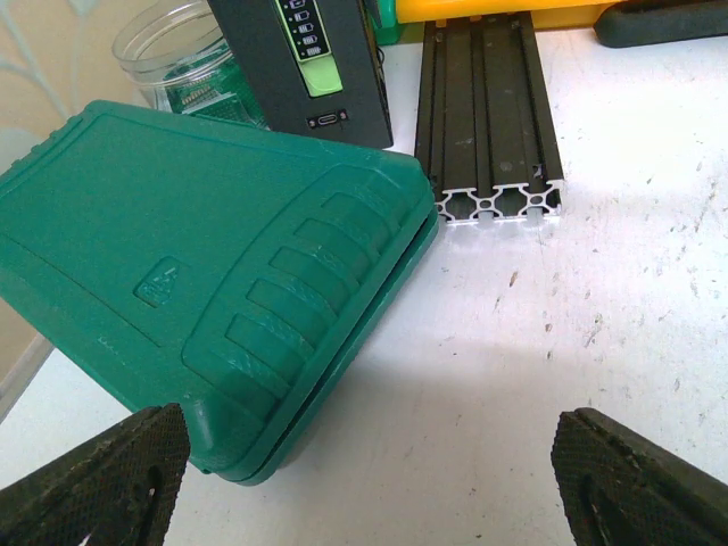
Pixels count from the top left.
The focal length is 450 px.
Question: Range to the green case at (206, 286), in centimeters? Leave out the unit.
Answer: 14.0

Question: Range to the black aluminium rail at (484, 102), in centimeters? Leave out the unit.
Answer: 20.8

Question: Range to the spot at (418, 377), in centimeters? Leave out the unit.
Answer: 15.5

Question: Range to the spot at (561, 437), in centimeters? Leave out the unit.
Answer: 9.1

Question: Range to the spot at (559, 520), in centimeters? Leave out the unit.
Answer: 12.1

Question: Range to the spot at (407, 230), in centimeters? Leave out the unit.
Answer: 15.6

